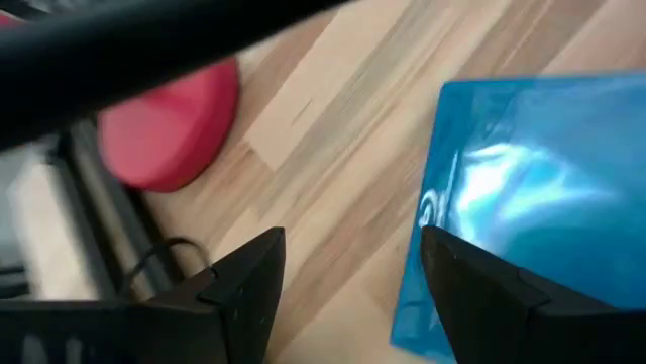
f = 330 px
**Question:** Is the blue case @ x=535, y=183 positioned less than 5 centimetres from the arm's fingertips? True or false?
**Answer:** False

